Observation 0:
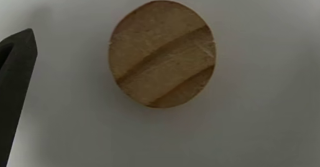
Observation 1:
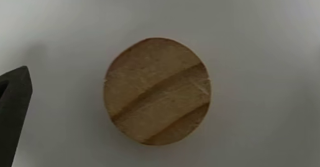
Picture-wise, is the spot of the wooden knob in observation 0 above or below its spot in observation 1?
Above
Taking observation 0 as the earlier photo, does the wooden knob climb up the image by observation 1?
No
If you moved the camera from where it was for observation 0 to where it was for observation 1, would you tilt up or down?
Up
